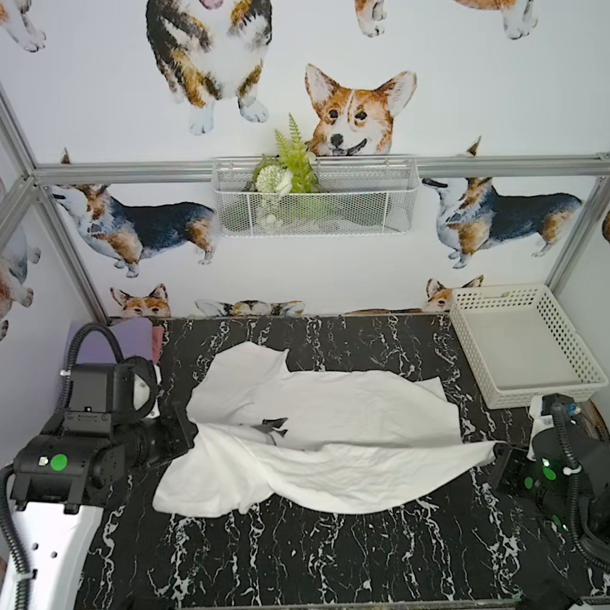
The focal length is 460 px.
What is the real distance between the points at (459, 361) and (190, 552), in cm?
75.2
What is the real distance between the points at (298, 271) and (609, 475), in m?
0.849
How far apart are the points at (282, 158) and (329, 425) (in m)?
0.560
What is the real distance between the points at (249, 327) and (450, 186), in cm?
58.9
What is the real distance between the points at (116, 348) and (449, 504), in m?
0.690
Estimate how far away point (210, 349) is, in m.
1.181
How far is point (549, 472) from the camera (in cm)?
50.7
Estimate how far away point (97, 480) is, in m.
0.433
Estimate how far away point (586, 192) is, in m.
1.022
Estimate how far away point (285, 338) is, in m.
1.199
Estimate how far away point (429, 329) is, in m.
1.221
